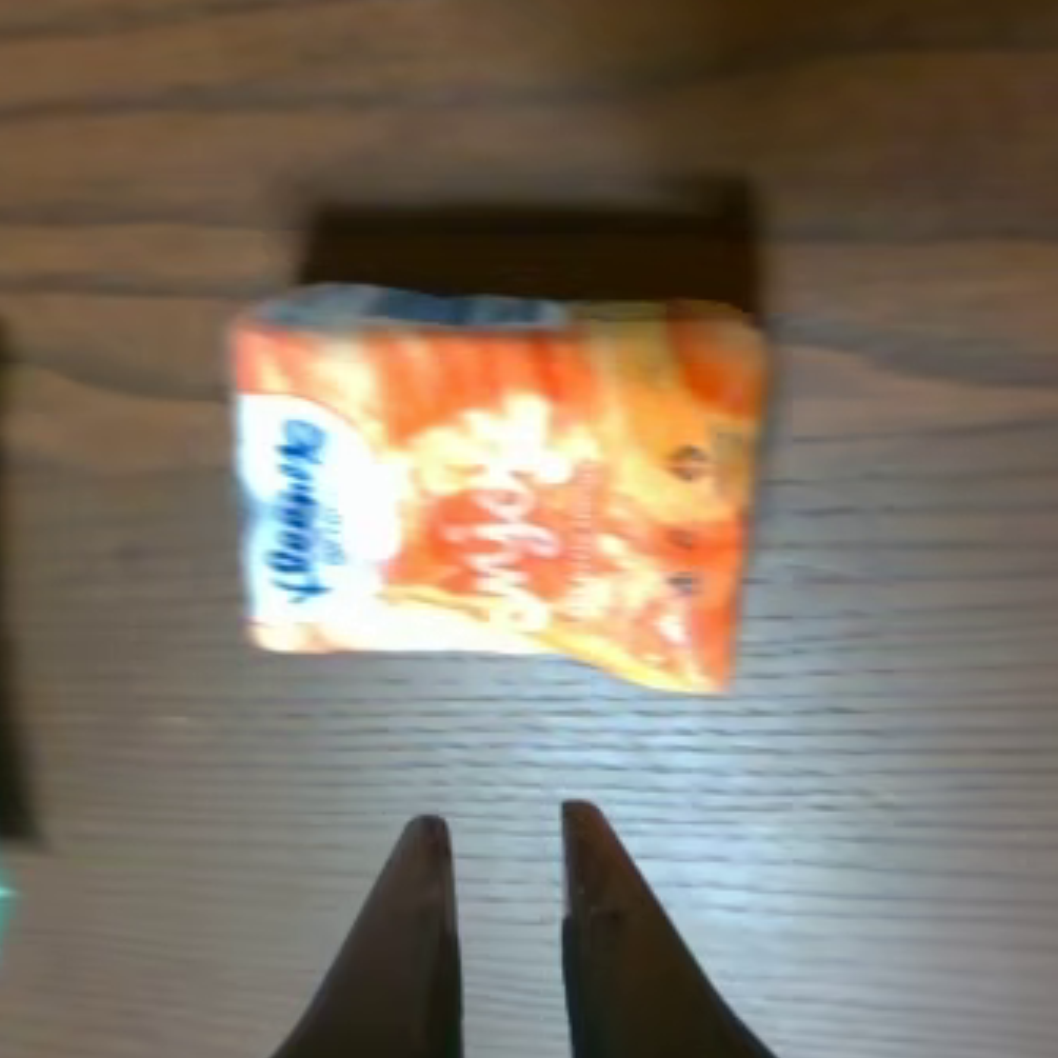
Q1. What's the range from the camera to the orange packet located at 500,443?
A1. 13.2 centimeters

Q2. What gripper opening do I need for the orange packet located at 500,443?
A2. 4.8 centimeters

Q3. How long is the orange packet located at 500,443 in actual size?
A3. 6.8 centimeters

